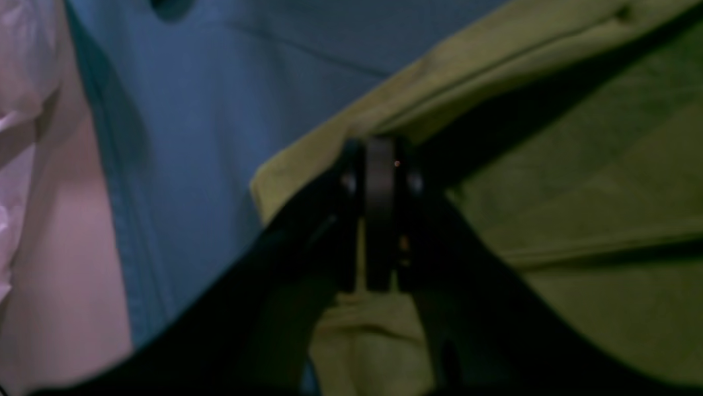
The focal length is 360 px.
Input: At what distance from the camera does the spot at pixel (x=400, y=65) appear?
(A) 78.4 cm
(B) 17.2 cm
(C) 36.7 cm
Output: B
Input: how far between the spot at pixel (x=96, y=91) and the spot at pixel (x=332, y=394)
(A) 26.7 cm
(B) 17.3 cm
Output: A
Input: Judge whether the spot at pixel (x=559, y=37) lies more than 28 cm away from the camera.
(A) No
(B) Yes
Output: A
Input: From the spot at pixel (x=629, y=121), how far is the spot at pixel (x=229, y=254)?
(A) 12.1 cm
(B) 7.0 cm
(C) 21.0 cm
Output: C
